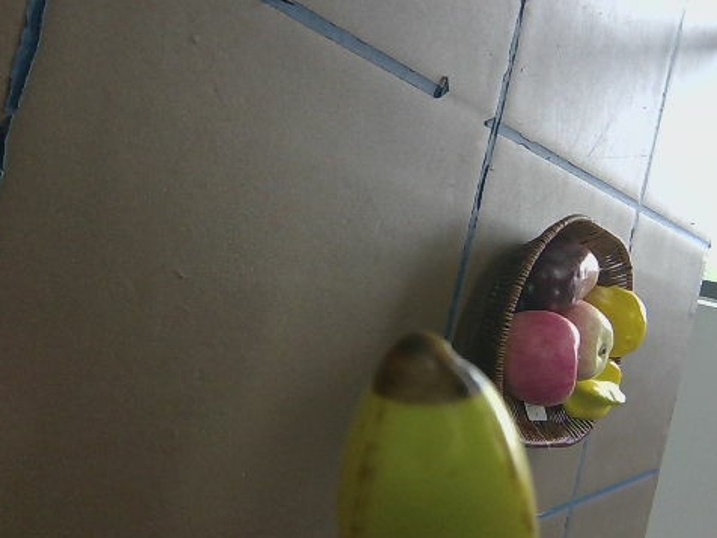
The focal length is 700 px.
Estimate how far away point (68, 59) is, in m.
0.316
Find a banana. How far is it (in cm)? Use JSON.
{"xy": [436, 479], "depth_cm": 21.9}
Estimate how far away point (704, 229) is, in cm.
116.4
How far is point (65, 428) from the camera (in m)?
0.344
